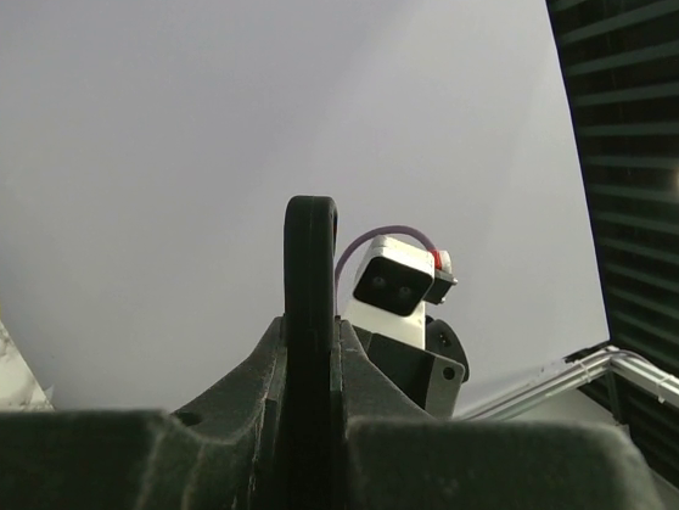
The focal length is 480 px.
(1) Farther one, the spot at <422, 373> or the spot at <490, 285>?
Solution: The spot at <490, 285>
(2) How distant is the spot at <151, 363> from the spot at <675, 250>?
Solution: 2537 mm
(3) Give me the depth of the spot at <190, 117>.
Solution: 703 mm
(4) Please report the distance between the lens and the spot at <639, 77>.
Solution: 2188 mm
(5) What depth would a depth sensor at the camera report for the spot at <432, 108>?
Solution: 773 mm
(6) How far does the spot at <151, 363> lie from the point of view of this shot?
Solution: 760 mm
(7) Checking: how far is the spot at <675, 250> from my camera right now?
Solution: 2348 mm
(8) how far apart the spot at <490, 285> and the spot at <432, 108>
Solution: 325 mm
